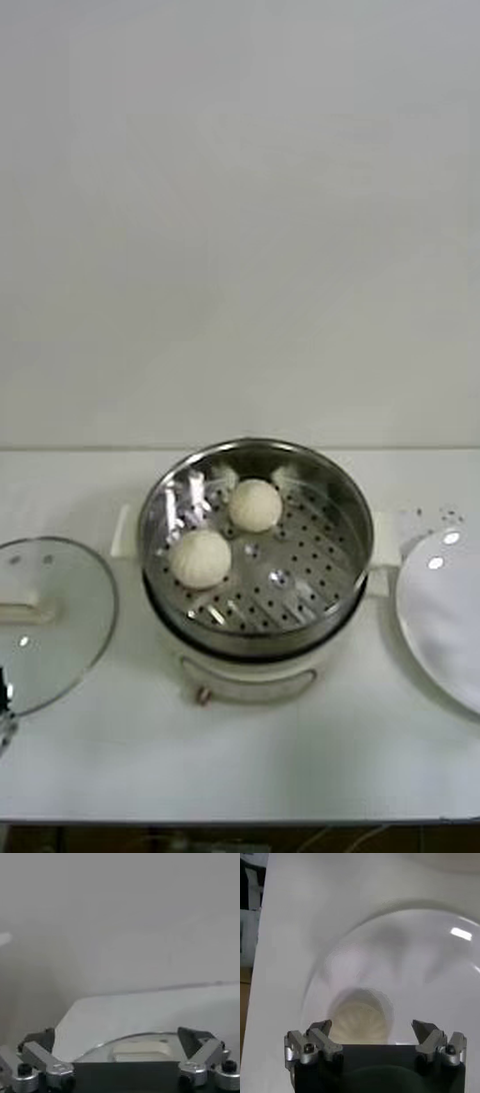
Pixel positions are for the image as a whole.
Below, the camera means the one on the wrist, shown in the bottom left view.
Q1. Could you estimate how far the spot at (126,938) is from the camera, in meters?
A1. That's 0.730 m.

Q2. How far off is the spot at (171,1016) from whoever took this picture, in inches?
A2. 24.4 in or so.

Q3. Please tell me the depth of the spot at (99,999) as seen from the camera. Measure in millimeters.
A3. The depth is 757 mm.

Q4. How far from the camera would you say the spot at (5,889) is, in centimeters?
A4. About 74.7 cm from the camera.

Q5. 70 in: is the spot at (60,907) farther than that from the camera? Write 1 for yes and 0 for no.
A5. 0

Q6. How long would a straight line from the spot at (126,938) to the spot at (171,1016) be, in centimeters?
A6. Approximately 21.8 cm.

